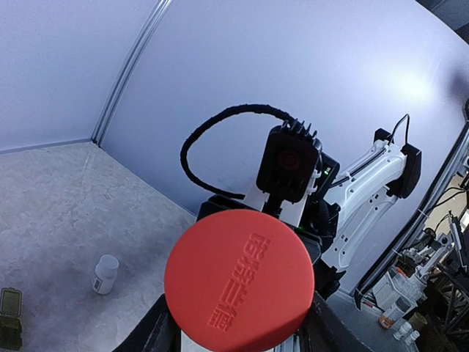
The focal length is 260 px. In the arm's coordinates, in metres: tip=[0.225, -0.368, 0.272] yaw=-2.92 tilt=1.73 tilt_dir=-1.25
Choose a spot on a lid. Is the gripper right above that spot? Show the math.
Lid: at (239, 275)
Where the gripper would land: (238, 304)
Offset right in the image ≈ -0.010 m
Offset up in the image ≈ -0.008 m, after correcting for the viewing angle (in raw pixels, the point is above the landing spot)
Image right, in the arm's axes = (cos(yaw), sin(yaw)) = (cos(-2.92), sin(-2.92)) = (-0.976, -0.220)
Image up, in the arm's axes = (-sin(yaw), cos(yaw)) = (0.220, -0.976)
Move = offset right · image right + offset up · image up = -0.010 · (-0.976, -0.220) + (-0.008) · (0.220, -0.976) = (0.008, 0.010) m
Goal = tip + move = (0.225, -0.368) + (0.008, 0.010) = (0.233, -0.358) m
Distance to move = √(0.008² + 0.010²) = 0.013 m
Lined up (within 0.02 m)? 0.013 < 0.02, so yes
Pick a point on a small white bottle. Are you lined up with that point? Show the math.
Small white bottle: at (105, 275)
Where the gripper would land: (238, 304)
Offset right in the image ≈ -0.092 m
Offset up in the image ≈ 0.188 m
Image right, in the arm's axes = (cos(yaw), sin(yaw)) = (cos(-2.92), sin(-2.92)) = (-0.976, -0.220)
Image up, in the arm's axes = (-sin(yaw), cos(yaw)) = (0.220, -0.976)
Move = offset right · image right + offset up · image up = -0.092 · (-0.976, -0.220) + 0.188 · (0.220, -0.976) = (0.131, -0.163) m
Goal = tip + move = (0.225, -0.368) + (0.131, -0.163) = (0.356, -0.531) m
Distance to move = √(0.131² + (-0.163)²) = 0.209 m
Lined up (within 0.02 m)? 0.209 ≥ 0.02, so no
